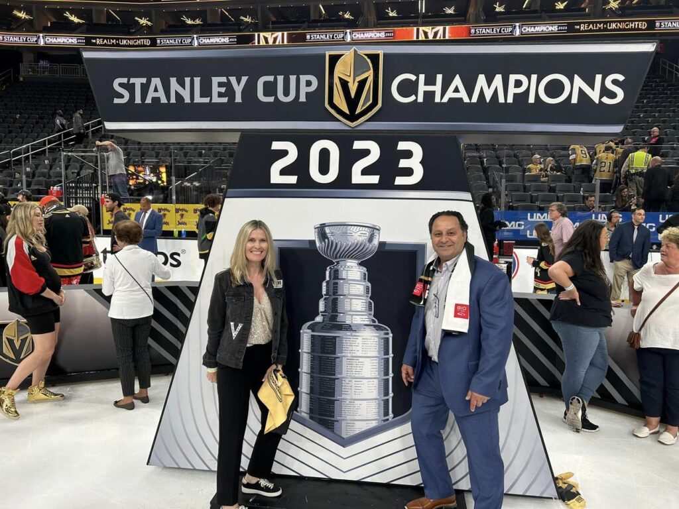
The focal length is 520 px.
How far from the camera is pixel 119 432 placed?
367 centimetres

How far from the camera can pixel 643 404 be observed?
3727mm

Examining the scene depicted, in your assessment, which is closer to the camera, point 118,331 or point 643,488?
point 643,488

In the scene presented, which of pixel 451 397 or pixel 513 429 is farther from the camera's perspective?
pixel 513 429

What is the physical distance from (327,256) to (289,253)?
0.22 meters

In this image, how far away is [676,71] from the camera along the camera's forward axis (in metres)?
22.1

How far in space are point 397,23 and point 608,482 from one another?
2583cm

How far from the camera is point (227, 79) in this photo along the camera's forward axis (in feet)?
9.37

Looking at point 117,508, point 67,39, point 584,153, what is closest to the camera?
point 117,508

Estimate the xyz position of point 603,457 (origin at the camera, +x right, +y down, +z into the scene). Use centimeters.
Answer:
(171, 131, 337)

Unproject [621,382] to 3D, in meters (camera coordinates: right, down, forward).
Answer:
(2.22, 1.01, 4.10)

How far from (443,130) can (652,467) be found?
2.47 m

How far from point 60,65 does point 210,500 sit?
27426 millimetres

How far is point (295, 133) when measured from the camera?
2.90 meters

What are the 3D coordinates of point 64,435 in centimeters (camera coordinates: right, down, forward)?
(-190, 126, 361)

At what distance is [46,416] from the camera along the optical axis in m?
3.94

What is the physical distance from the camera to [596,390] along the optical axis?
4.28 metres

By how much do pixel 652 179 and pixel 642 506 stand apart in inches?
302

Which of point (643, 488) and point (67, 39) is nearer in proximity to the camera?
point (643, 488)

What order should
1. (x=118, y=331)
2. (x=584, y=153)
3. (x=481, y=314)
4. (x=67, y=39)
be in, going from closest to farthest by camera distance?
(x=481, y=314) → (x=118, y=331) → (x=584, y=153) → (x=67, y=39)

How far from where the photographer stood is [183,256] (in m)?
8.94

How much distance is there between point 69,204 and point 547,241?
913 centimetres

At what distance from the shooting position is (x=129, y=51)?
287 cm
